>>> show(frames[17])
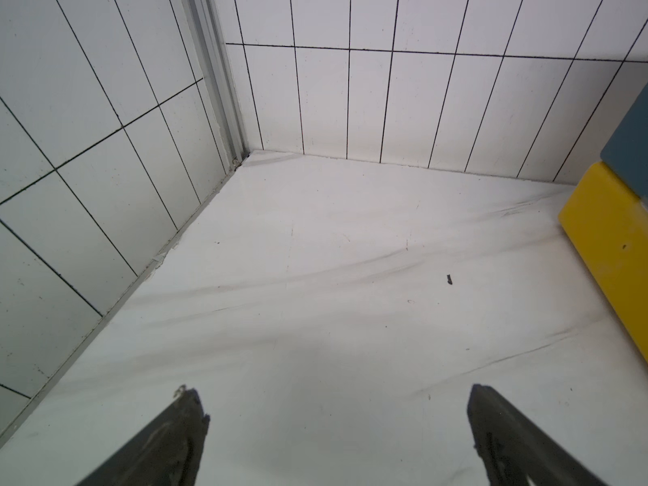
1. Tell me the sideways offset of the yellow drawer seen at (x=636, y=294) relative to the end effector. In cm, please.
24.9 to the right
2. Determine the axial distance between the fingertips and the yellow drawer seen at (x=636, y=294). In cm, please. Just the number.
11.6
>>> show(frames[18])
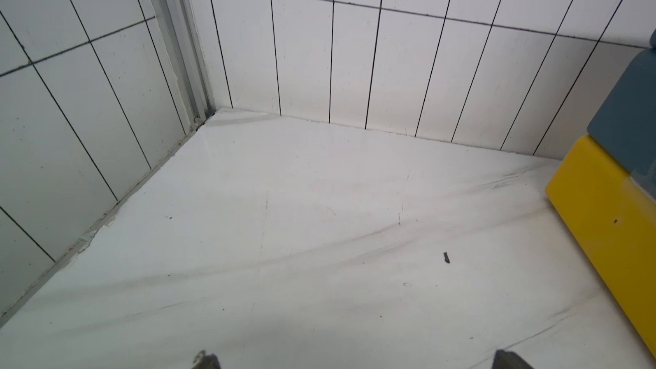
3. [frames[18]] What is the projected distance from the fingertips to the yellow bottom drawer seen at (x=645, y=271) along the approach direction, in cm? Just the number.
10.4
